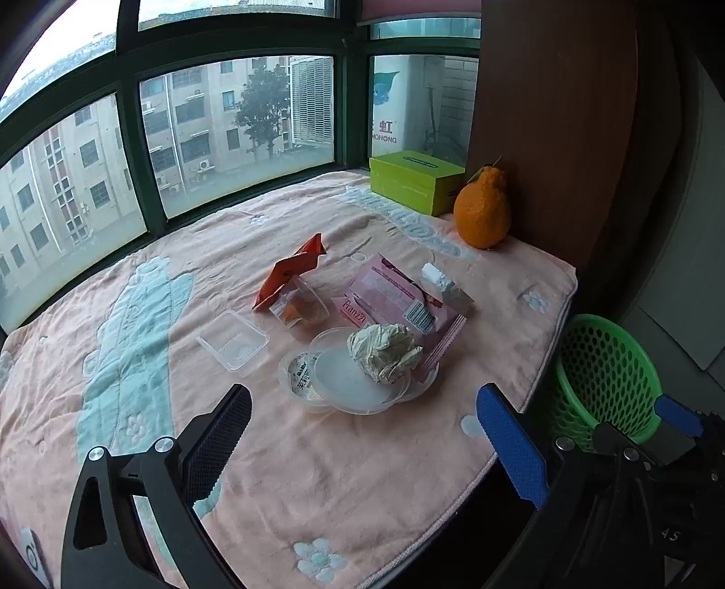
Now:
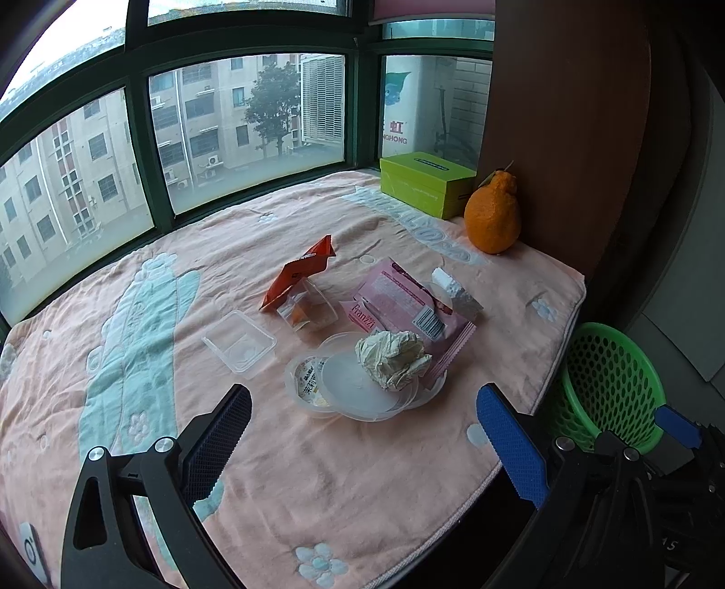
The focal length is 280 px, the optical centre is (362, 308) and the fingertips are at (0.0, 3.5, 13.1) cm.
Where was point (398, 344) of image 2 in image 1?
[389, 336]
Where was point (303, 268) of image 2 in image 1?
[294, 266]
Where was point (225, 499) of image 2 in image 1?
[223, 496]
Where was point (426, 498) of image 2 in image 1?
[423, 490]
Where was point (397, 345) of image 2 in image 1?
[387, 337]
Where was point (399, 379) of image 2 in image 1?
[391, 372]
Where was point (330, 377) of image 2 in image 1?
[323, 372]
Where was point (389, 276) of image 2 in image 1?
[379, 271]
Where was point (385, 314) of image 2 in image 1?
[376, 309]
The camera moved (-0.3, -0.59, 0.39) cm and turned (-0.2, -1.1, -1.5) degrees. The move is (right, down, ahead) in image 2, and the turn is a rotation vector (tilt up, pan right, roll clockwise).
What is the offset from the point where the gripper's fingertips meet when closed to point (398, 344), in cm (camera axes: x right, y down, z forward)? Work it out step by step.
Match in image 1: (389, 336)
Lens distortion: small
Without the rotation = (389, 336) rotated by (0.2, 1.1, 1.5) degrees = (394, 336)
Parallax in y = 336 - 344 = -8 px, too small to triangulate
Depth by eye: about 21.2 cm
Right of the camera = (x - centre x) * depth / focal length = (398 - 362) * 21.2 / 280 = 2.7 cm
Down from the camera = (y - centre y) * depth / focal length = (344 - 308) * 21.2 / 280 = 2.7 cm
From the fingertips = (right, down, depth) - fingertips = (2.7, 2.7, 21.2) - (0.0, 3.5, 13.1) = (2.7, -0.8, 8.1) cm
Would closing now pinch that exact spot? no
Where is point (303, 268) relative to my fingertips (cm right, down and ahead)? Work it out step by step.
Match in image 1: (294, 266)
Lens distortion: small
Without the rotation = (294, 266) rotated by (0.2, 1.1, 1.5) degrees = (301, 263)
Parallax in y = 263 - 268 = -5 px, too small to triangulate
Depth by eye: about 30.0 cm
Right of the camera = (x - centre x) * depth / focal length = (303 - 362) * 30.0 / 280 = -6.3 cm
Down from the camera = (y - centre y) * depth / focal length = (268 - 308) * 30.0 / 280 = -4.3 cm
From the fingertips = (right, down, depth) - fingertips = (-6.3, -4.3, 30.0) - (0.0, 3.5, 13.1) = (-6.3, -7.8, 16.9) cm
Would closing now pinch that exact spot? no
